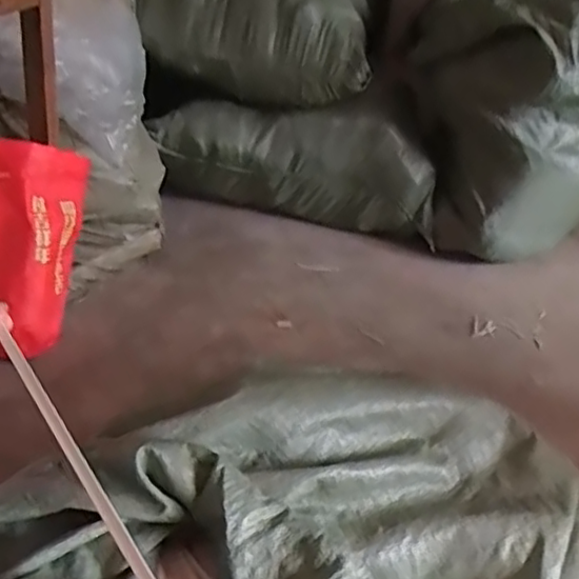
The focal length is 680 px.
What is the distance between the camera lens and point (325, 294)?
5.282 ft

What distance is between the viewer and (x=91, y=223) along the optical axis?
1442 millimetres

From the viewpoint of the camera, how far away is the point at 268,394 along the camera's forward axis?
940 mm

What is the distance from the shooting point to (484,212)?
5.665ft

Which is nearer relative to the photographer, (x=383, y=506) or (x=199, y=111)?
(x=383, y=506)

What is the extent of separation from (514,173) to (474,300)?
0.32 meters

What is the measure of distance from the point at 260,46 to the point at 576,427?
1.05m

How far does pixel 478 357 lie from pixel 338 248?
0.56m

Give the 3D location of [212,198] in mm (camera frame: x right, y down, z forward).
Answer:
(-212, -249, 1870)

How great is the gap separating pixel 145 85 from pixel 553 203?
1036mm

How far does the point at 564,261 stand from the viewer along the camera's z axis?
1.86 meters

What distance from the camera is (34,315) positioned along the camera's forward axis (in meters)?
1.27

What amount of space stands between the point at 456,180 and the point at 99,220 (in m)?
0.88

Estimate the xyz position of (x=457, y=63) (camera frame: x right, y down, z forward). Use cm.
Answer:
(39.7, -53.4, 164.0)

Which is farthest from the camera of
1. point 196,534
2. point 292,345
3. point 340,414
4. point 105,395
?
point 292,345

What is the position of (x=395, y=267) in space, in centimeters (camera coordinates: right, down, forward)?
(27.9, -5.6, 181.6)

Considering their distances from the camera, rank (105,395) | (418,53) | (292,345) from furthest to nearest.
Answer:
1. (418,53)
2. (292,345)
3. (105,395)

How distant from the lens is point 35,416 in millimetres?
1127

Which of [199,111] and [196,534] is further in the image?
[199,111]

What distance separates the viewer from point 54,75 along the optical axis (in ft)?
3.82

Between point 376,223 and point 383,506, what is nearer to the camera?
point 383,506

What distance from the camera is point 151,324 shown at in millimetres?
1421

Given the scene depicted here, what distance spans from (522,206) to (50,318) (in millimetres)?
1163
